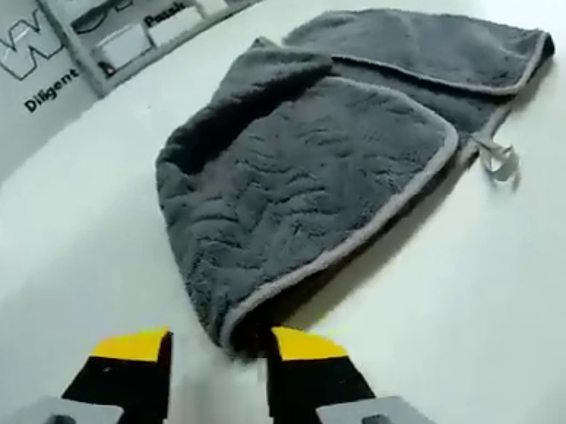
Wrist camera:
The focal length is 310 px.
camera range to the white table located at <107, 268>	205 mm
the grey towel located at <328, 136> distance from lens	197 mm
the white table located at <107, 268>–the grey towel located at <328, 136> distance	186 mm
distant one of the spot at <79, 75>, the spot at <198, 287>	the spot at <79, 75>
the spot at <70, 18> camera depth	1382 mm
